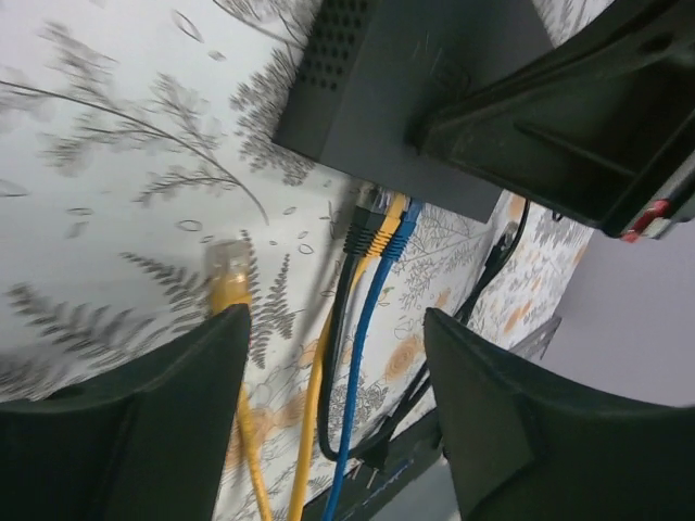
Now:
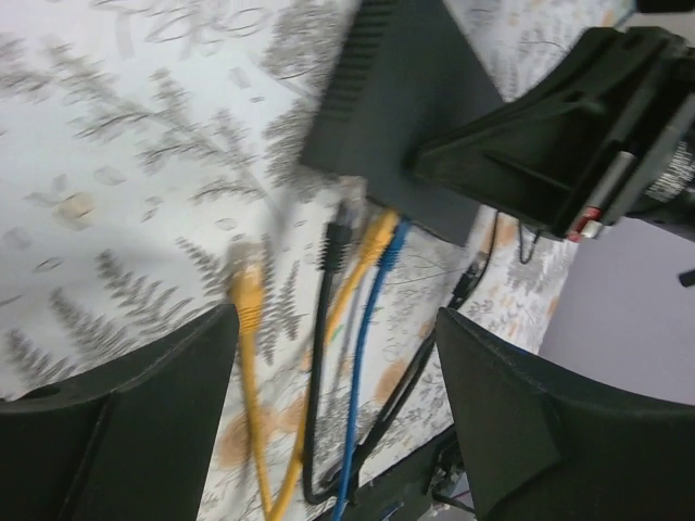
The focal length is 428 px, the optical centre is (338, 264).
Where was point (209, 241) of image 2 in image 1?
[170, 248]
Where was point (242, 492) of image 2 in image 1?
[239, 490]
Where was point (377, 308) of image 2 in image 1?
[387, 289]
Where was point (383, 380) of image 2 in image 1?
[394, 358]
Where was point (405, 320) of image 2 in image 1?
[420, 295]
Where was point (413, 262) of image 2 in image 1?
[429, 233]
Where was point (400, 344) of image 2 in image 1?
[413, 320]
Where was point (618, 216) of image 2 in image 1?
moved
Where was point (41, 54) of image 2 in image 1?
out of view
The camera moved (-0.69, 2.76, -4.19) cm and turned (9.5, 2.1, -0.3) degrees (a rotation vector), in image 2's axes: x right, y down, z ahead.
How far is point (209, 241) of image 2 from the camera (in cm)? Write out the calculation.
Same point in image 1: (170, 248)
Lens distortion: small
Without the rotation = (170, 248) rotated by (-9.5, -2.1, 0.3) degrees = (150, 319)
Shift in y = 319 - 241 = 78 px
Pixels from centre = 319 - 264 = 55 px
Depth = (focal length * move down - pixels from centre * move ahead) / shift = (428 * 2.76 - 55 * (-4.19)) / 78 = (1181.28 - (-230.45)) / 78 = 1411.73 / 78 = 18.1 cm
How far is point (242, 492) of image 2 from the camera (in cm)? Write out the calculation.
Same point in image 1: (239, 490)
Lens distortion: small
Without the rotation = (239, 490) rotated by (-9.5, -2.1, 0.3) degrees = (209, 593)
Shift in y = 593 - 492 = 101 px
Pixels from centre = 593 - 264 = 329 px
Depth = (focal length * move down - pixels from centre * move ahead) / shift = (428 * 2.76 - 329 * (-4.19)) / 101 = (1181.28 - (-1378.51)) / 101 = 2559.79 / 101 = 25.3 cm
